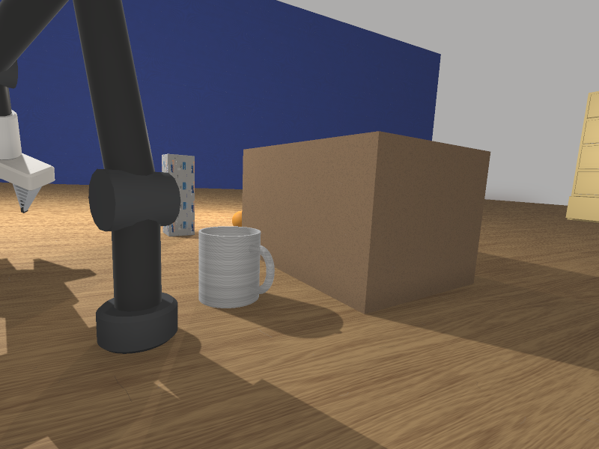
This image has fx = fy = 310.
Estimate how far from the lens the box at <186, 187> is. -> The camera is separated from the box at <186, 187> by 81.6 cm.
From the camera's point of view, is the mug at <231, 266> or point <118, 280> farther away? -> Between point <118, 280> and the mug at <231, 266>, the greater distance from the camera belongs to the mug at <231, 266>.
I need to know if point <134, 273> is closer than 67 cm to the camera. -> yes
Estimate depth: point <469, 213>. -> Seen from the camera, point <469, 213> lies at a depth of 48.9 cm.
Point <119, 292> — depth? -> The estimated depth of point <119, 292> from the camera is 28.2 cm.
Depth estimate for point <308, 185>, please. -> From the look of it, point <308, 185> is 47.3 cm from the camera.
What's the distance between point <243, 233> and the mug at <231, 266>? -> Measured point to point, point <243, 233> and the mug at <231, 266> are 7.8 cm apart.
